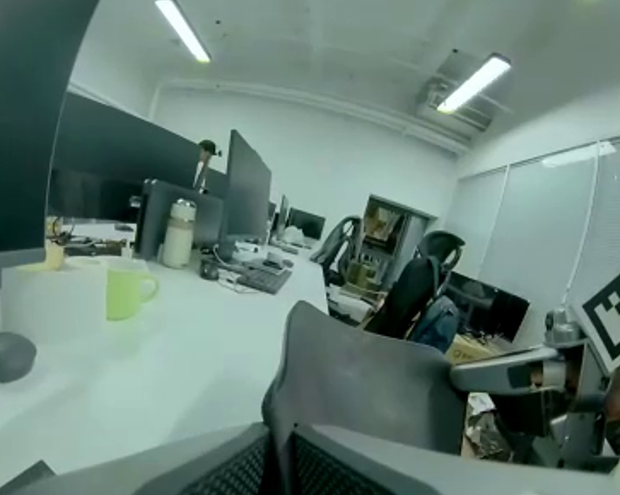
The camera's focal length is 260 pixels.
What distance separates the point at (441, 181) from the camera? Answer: From the viewpoint of this photo, the point at (441, 181) is 4117 millimeters away.
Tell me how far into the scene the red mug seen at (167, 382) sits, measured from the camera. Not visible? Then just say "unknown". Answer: unknown
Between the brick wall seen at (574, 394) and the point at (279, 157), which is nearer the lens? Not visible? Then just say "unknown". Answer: unknown
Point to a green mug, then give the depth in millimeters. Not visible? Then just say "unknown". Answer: (127, 289), 340 millimeters
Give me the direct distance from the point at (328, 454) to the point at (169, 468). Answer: The point at (328, 454) and the point at (169, 468) sit about 52 millimeters from each other.
